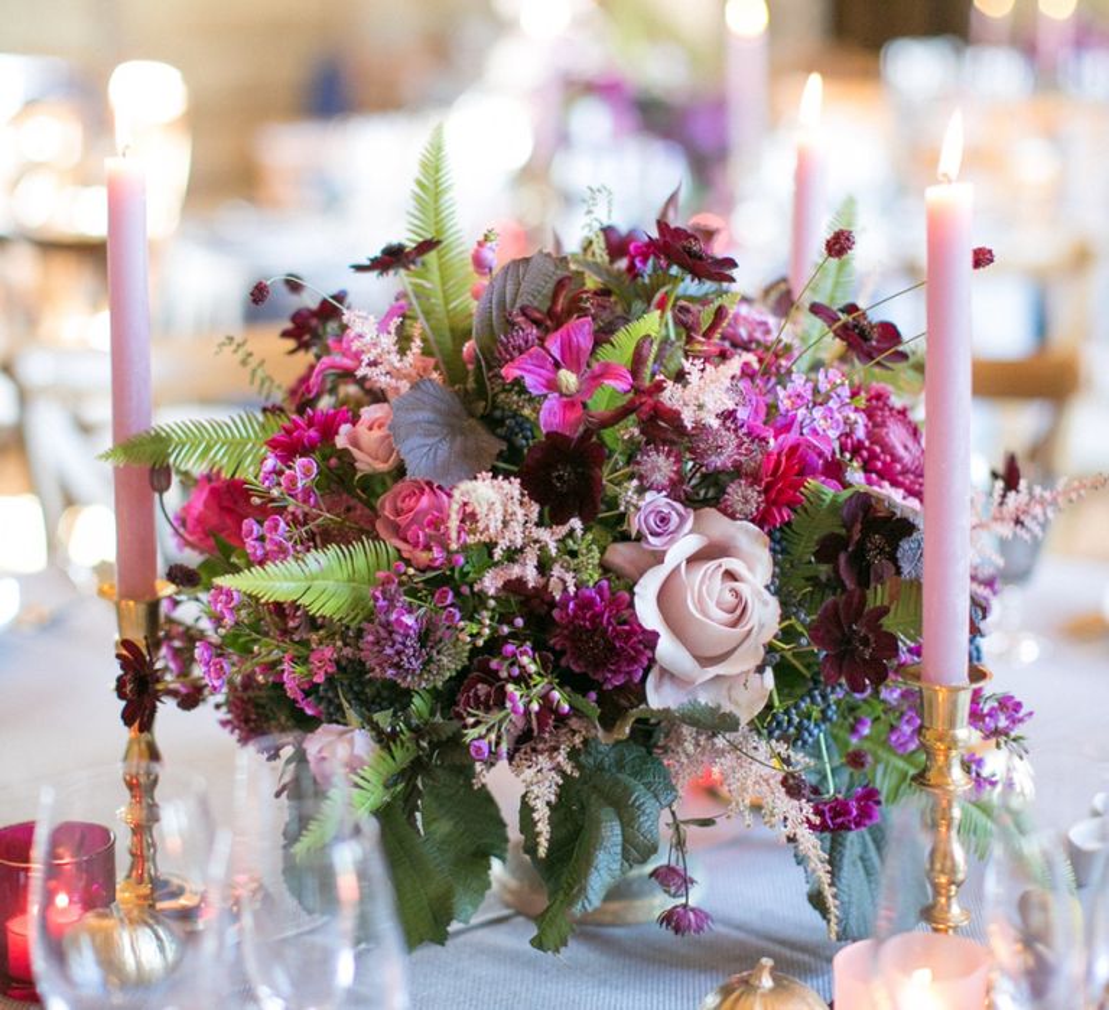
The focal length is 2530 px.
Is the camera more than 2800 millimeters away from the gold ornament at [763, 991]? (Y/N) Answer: N.
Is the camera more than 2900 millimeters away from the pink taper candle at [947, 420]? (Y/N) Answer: N.
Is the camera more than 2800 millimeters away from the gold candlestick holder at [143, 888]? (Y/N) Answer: N.
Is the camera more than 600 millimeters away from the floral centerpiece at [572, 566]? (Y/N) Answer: Y.
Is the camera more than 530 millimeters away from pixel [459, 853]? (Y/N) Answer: Y.
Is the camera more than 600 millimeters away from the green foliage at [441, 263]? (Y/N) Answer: Y.
